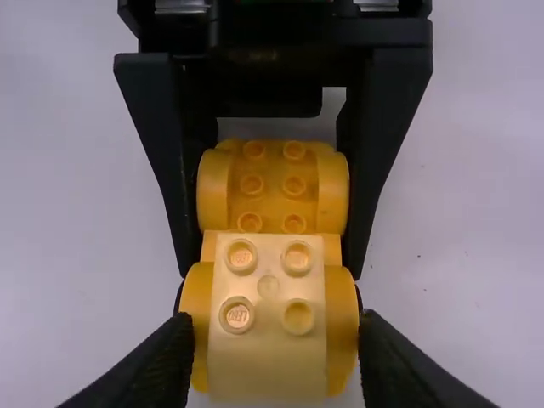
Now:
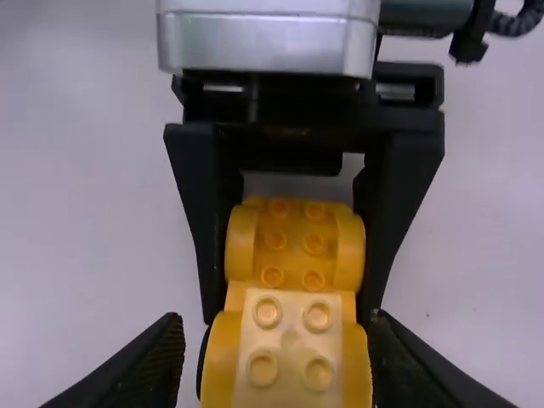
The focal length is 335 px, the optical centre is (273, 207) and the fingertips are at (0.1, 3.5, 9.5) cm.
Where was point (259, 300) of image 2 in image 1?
[231, 244]
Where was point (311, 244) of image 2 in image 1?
[291, 186]
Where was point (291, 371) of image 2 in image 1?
[268, 317]
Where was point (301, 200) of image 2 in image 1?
[279, 141]
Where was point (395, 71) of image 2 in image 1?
out of view
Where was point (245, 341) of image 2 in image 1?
[217, 288]
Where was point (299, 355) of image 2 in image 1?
[277, 300]
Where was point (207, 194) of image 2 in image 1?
[170, 134]
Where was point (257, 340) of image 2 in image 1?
[230, 287]
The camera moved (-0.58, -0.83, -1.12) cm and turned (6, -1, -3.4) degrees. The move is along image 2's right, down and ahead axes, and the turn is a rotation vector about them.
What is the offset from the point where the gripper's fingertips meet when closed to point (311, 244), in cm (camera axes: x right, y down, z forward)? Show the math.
Same point in image 1: (291, 186)
Lens distortion: small
Without the rotation = (291, 186) rotated by (-6, 1, 3.4) degrees = (297, 222)
Shift in y = 222 - 244 = -22 px
Pixels from centre = 222 - 207 = 15 px
Depth = (focal length · move down - pixels from centre · move ahead) / shift = (335 · (-0.83) - 15 · (-1.12)) / (-22) = (-278.05 - (-16.8)) / (-22) = -261.25 / (-22) = 11.9 cm
Right of the camera = (x - centre x) · depth / focal length = (311 - 273) · 11.9 / 335 = 1.3 cm
Down from the camera = (y - centre y) · depth / focal length = (244 - 207) · 11.9 / 335 = 1.3 cm
Offset = (right, down, depth) - fingertips = (1.3, 1.3, 11.9) - (0.1, 3.5, 9.5) = (1.2, -2.2, 2.4) cm
Between the fingers? no
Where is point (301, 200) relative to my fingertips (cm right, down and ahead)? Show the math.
Same point in image 1: (279, 141)
Lens distortion: small
Without the rotation = (279, 141) rotated by (-6, 1, 3.4) degrees = (288, 177)
Shift in y = 177 - 200 = -23 px
Pixels from centre = 177 - 207 = -30 px
Depth = (focal length · move down - pixels from centre · move ahead) / shift = (335 · (-0.83) - (-30) · (-1.12)) / (-23) = (-278.05 - 33.6) / (-23) = -311.65 / (-23) = 13.5 cm
Right of the camera = (x - centre x) · depth / focal length = (301 - 273) · 13.5 / 335 = 1.1 cm
Down from the camera = (y - centre y) · depth / focal length = (200 - 207) · 13.5 / 335 = -0.3 cm
Offset = (right, down, depth) - fingertips = (1.1, -0.3, 13.5) - (0.1, 3.5, 9.5) = (1.0, -3.8, 4.0) cm
Between the fingers? no
